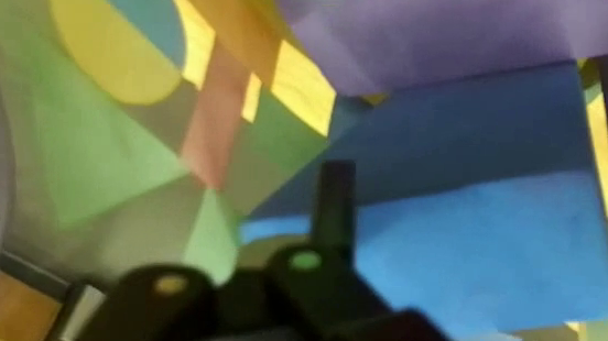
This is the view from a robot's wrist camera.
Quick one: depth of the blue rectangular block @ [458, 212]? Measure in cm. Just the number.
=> 15.5
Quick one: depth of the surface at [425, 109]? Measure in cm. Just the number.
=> 18.4
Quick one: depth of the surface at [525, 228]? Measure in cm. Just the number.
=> 15.4
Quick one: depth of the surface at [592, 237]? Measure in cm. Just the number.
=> 15.2
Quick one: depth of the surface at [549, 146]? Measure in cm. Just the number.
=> 15.5
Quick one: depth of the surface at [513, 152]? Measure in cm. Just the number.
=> 15.8
